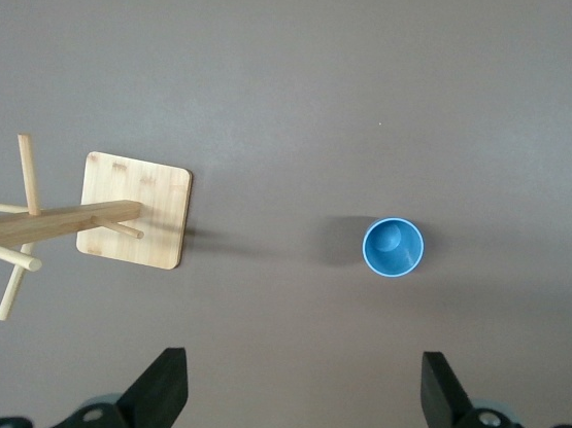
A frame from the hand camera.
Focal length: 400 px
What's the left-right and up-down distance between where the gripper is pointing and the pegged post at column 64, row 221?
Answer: Slide 279 mm to the left and 39 mm up.
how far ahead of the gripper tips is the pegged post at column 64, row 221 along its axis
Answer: 271 mm.
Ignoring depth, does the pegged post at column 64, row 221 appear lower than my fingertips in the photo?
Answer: No.
